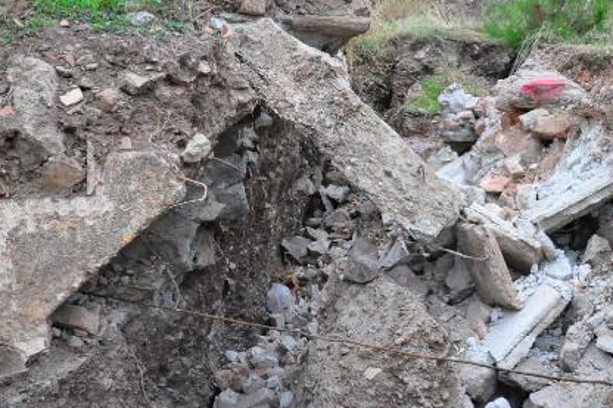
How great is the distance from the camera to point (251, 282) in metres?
6.15

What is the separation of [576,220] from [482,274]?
1.04 metres

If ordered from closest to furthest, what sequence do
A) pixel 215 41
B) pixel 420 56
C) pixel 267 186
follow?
pixel 215 41
pixel 267 186
pixel 420 56

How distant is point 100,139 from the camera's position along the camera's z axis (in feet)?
14.8

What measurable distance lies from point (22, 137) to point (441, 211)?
7.33ft

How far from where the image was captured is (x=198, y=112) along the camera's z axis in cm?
499

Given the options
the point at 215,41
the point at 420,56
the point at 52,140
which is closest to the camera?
the point at 52,140

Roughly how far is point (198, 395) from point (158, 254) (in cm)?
103

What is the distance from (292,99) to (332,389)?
5.33ft

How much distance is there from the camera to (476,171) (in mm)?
6592

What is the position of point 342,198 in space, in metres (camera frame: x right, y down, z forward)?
(0.32, -0.05, 7.70)

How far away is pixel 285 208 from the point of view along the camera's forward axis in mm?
6973

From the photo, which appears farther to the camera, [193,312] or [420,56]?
[420,56]

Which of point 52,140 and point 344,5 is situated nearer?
point 52,140

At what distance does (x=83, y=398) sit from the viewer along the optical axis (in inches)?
165

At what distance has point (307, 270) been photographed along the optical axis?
6748mm

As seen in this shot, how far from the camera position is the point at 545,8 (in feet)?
27.9

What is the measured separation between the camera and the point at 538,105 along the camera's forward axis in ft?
21.5

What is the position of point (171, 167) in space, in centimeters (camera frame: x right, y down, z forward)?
(-68, -19, 446)

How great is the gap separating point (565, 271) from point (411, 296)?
41.5 inches

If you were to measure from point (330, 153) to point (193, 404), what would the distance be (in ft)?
5.68

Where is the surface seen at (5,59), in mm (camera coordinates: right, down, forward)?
(-1619, -776, 4739)

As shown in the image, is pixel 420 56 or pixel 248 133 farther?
pixel 420 56
